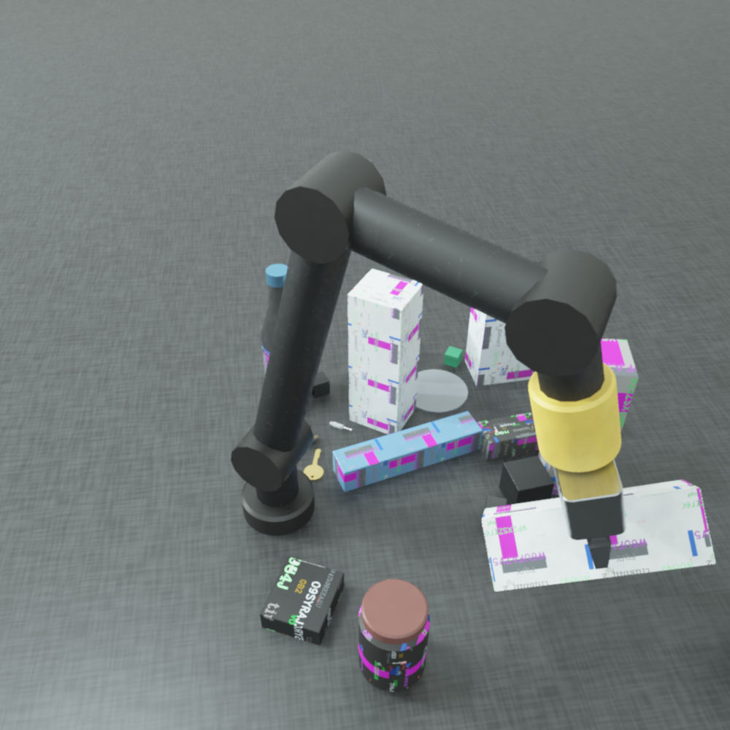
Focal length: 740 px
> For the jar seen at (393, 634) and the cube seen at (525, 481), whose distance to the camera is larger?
The cube.
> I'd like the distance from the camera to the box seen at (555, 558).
Around 70.1 centimetres.
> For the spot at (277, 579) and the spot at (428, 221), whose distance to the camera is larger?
The spot at (277, 579).
